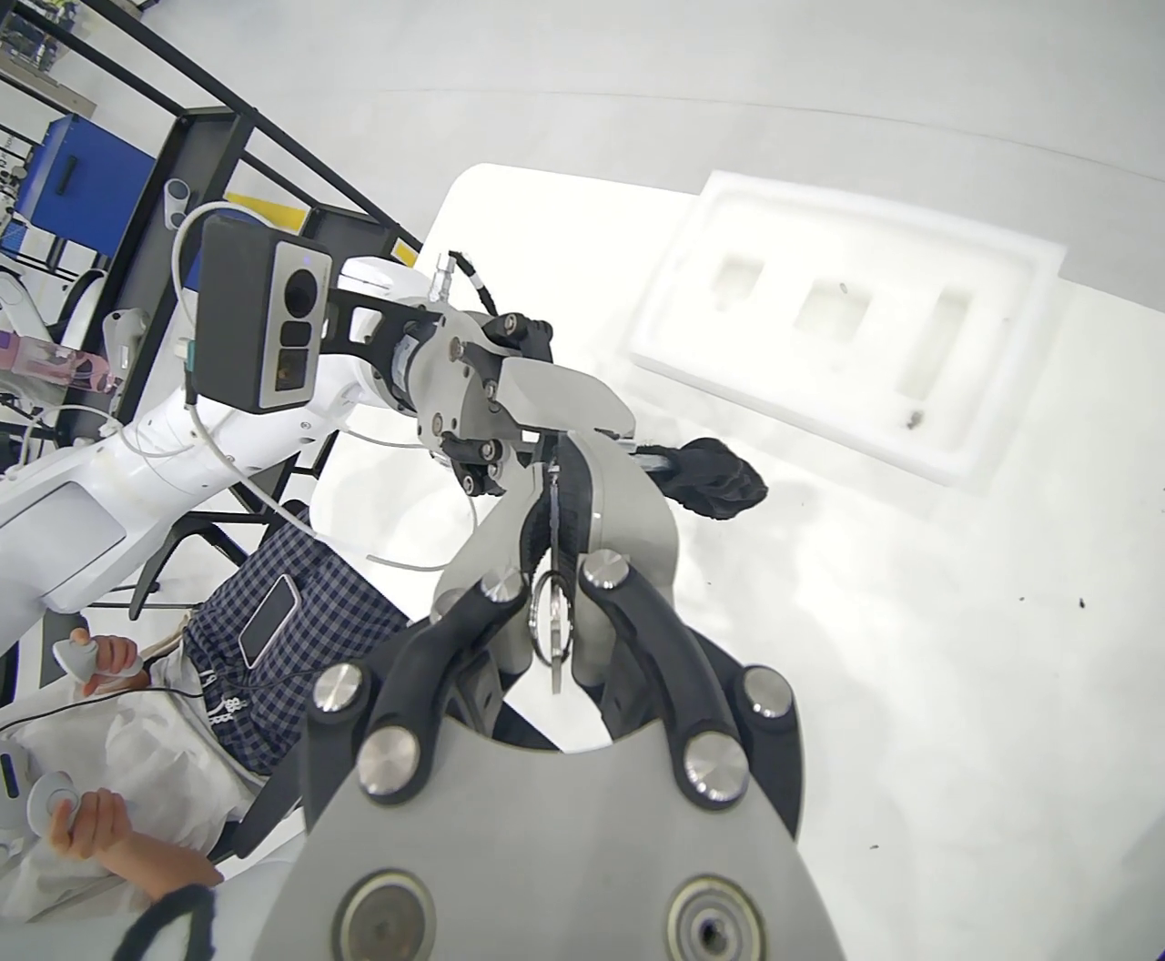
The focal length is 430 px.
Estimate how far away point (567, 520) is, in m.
0.11
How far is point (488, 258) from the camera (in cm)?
58.4
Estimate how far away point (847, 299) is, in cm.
37.1
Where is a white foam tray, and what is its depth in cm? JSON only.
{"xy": [876, 325], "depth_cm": 35.9}
